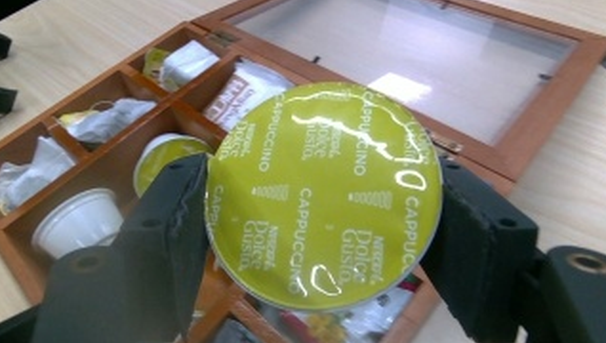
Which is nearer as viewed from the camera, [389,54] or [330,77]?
[330,77]

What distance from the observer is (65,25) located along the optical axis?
43.2 centimetres

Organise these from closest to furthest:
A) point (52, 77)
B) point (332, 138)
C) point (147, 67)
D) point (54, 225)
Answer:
point (332, 138) < point (54, 225) < point (147, 67) < point (52, 77)

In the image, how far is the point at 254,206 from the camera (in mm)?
86

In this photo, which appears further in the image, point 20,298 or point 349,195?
point 20,298

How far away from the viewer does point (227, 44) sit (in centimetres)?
29.9

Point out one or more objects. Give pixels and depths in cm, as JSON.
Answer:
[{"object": "yellow-green foil lid", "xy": [319, 168], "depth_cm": 8.6}, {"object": "white capsule", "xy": [79, 218], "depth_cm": 22.1}]

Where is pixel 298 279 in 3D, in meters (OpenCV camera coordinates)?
(-0.001, 0.021, 0.083)

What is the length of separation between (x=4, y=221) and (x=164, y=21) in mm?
273

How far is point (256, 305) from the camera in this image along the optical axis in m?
0.183

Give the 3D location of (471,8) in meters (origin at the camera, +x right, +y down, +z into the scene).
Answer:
(0.144, -0.140, 0.360)

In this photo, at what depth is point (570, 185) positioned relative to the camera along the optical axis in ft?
0.865

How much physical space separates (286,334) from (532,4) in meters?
0.361

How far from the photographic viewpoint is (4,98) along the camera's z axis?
33.4 cm

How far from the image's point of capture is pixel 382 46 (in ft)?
1.159

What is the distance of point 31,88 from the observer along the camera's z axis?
1.222 feet

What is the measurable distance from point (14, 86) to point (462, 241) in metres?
0.436

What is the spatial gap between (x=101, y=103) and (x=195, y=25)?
0.095 meters
